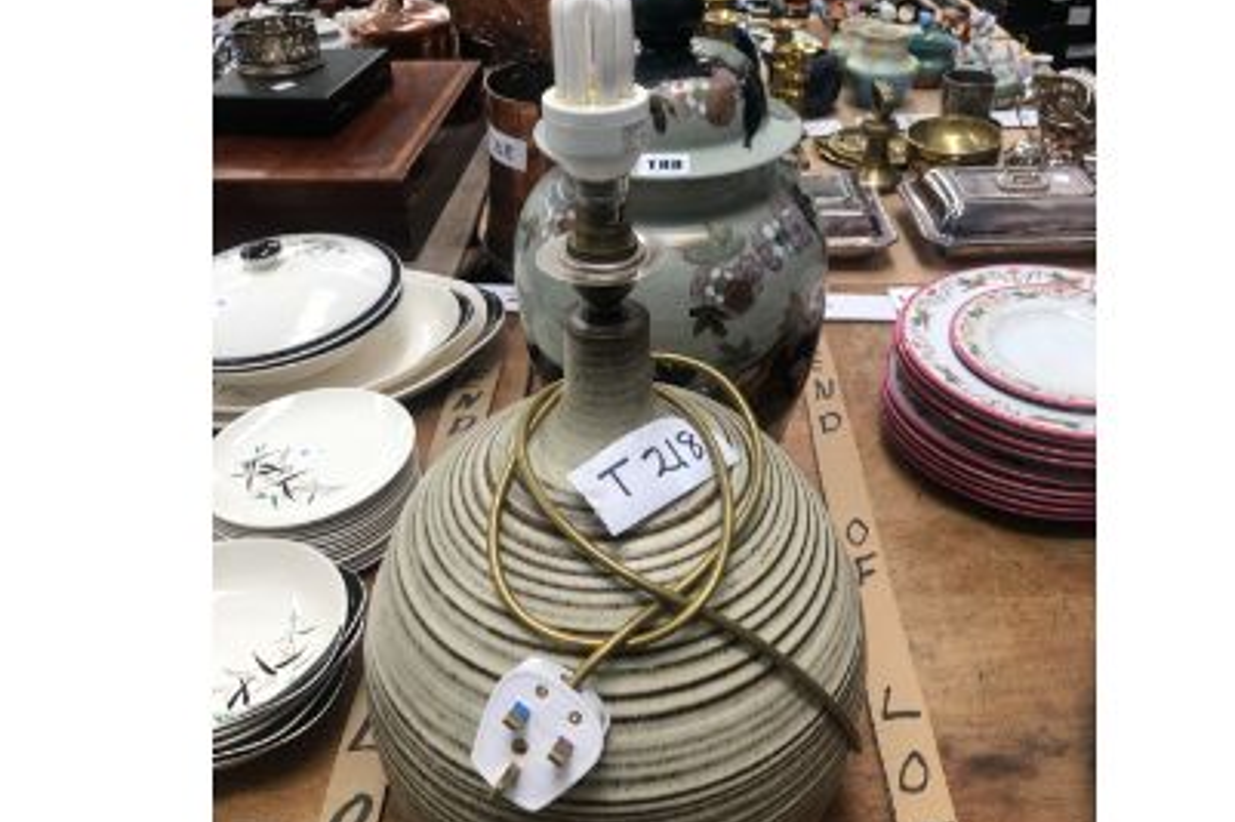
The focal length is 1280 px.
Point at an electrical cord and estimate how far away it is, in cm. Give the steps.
Pixel: (632, 577)
Opposite edges: (518, 432), (860, 740)
Span in pixels = sqrt((860 - 518)^2 + (740 - 432)^2) = 460 px
Actual span: about 22.2 cm
Depth = focal length * actual span / span in pixels = 1280 * 22.2 / 460 = 61.8 cm
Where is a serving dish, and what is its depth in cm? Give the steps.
Pixel: (386, 370)
Opposite edges: (214, 417), (500, 327)
Span in pixels = sqrt((500 - 214)^2 + (417 - 327)^2) = 300 px
Actual span: about 23.7 cm
Depth = focal length * actual span / span in pixels = 1280 * 23.7 / 300 = 101.1 cm
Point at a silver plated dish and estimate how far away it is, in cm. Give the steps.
Pixel: (1005, 210)
Opposite edges: (907, 204), (1094, 217)
Span in pixels = sqrt((1094 - 907)^2 + (217 - 204)^2) = 187 px
Actual span: about 18.1 cm
Depth = focal length * actual span / span in pixels = 1280 * 18.1 / 187 = 123.9 cm
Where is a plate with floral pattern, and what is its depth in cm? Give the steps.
Pixel: (959, 377)
Opposite edges: (922, 287), (1082, 444)
Span in pixels = sqrt((1082 - 922)^2 + (444 - 287)^2) = 224 px
Actual span: about 16.2 cm
Depth = focal length * actual span / span in pixels = 1280 * 16.2 / 224 = 92.6 cm
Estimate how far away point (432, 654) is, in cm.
62.7
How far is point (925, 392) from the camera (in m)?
0.918
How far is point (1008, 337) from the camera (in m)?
0.955
